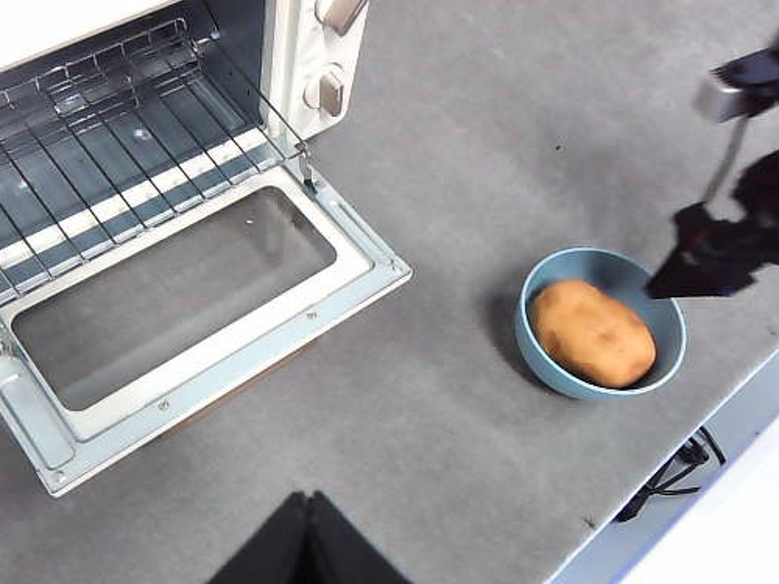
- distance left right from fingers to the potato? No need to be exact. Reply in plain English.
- Estimate: 20 cm to the right.
